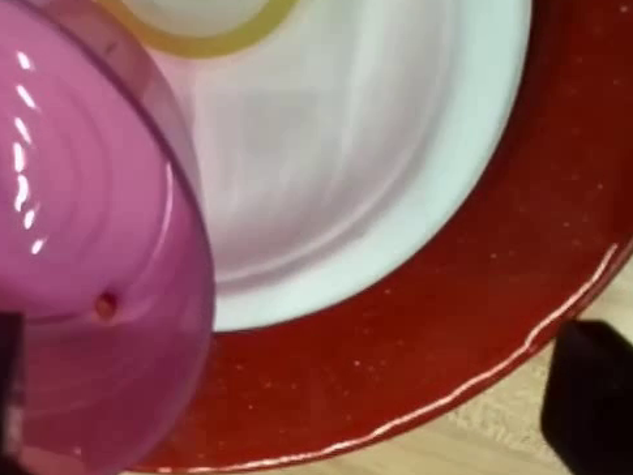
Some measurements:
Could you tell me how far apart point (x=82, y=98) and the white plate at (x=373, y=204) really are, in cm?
Best guess: 6.5 centimeters.
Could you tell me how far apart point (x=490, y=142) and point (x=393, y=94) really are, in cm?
Best guess: 2.0 centimeters.
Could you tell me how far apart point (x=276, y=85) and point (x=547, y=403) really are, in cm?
Best guess: 8.0 centimeters.
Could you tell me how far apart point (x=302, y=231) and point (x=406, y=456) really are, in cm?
Best guess: 8.5 centimeters.
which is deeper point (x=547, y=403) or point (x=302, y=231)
My answer is point (x=302, y=231).
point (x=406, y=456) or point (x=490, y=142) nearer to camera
It's point (x=490, y=142).
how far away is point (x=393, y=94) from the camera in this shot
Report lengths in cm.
19.6 centimeters or so.
